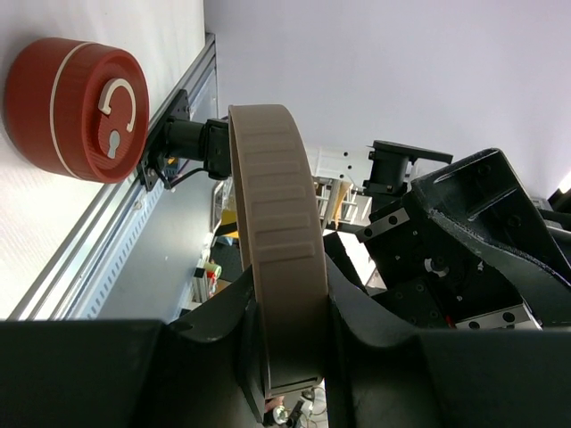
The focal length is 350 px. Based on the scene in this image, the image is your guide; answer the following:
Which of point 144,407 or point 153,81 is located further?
point 153,81

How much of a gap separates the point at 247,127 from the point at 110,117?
0.24m

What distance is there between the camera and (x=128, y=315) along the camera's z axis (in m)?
0.55

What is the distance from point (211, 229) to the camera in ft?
3.54

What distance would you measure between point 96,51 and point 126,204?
0.25 m

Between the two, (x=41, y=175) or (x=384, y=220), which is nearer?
(x=384, y=220)

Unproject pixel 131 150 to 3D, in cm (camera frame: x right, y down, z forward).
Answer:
(-15.7, -6.4, 34.3)

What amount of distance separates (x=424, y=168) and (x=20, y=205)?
496 mm

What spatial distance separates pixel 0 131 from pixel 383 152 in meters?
0.47

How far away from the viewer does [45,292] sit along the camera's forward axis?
34.1 centimetres

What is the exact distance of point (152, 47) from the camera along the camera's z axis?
0.47 m

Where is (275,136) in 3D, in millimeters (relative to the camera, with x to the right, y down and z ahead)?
(-4, -22, 101)

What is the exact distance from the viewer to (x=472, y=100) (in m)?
0.79

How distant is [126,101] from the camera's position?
1.023 feet

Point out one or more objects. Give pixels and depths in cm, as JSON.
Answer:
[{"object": "red tin", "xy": [76, 107], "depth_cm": 24.8}, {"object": "tan round lid", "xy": [277, 241], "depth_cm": 9.1}]

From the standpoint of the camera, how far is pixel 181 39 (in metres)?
0.57

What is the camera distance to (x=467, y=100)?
79.4cm

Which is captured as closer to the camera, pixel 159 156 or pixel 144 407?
pixel 144 407
